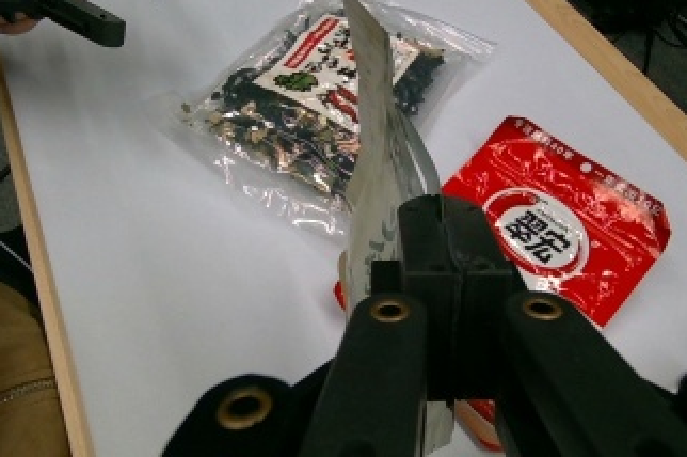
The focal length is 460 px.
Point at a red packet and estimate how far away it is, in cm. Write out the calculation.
Position in the image: (581, 227)
Opposite edges: (467, 165), (643, 274)
Apparent size = √((643 − 467)² + (274 − 165)²) = 207 px
True size ≈ 15.3 cm
Depth = focal length × true size ÷ apparent size = 460 × 15.3 ÷ 207 = 34.0 cm
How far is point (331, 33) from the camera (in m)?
0.425
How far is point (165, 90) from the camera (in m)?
0.394
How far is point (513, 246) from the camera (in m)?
0.354
